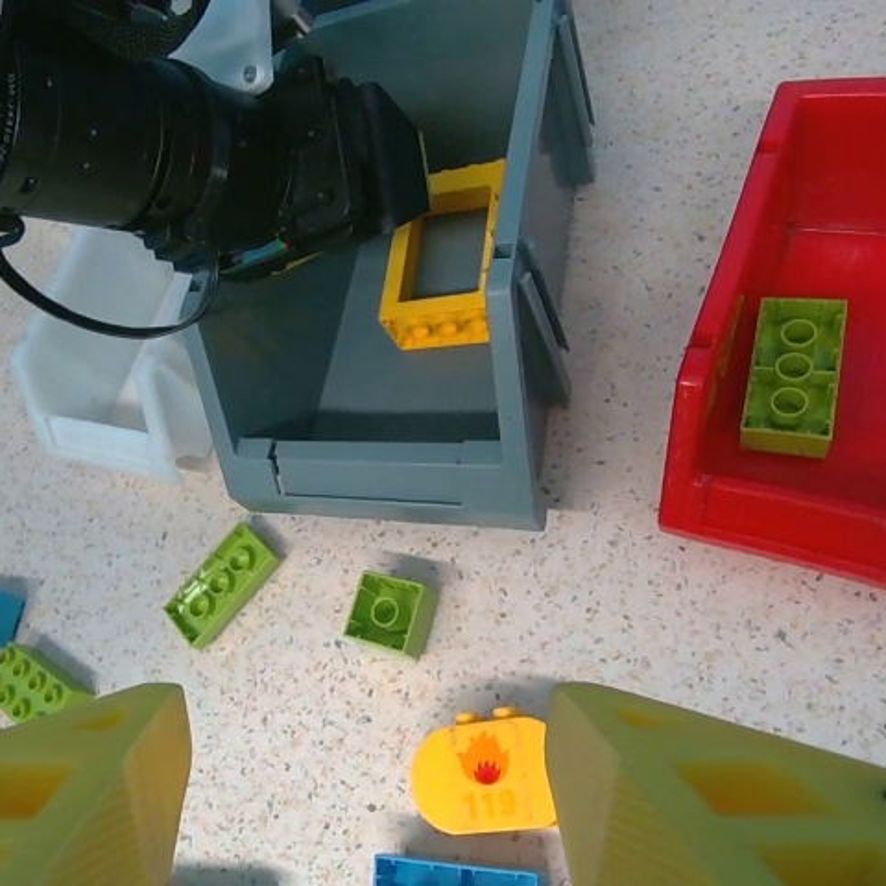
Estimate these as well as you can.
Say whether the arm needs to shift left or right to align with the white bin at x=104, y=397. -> left
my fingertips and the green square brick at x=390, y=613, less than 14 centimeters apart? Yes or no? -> no
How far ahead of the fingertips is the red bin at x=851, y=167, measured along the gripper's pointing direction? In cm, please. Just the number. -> 25.0
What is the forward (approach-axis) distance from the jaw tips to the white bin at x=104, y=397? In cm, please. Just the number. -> 38.3
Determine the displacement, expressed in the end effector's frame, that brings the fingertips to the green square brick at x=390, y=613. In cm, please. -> 1.4 to the right / 14.1 down / 19.6 forward
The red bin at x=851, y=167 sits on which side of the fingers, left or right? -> right
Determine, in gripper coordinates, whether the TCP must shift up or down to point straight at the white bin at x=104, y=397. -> down
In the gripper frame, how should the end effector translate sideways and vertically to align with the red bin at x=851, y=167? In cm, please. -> 20.3 to the right / 4.7 up
